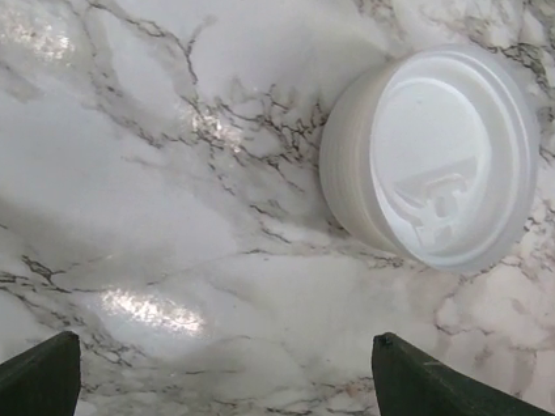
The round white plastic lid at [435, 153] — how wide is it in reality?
~3.8 in

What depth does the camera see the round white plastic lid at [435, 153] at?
~8.8 in

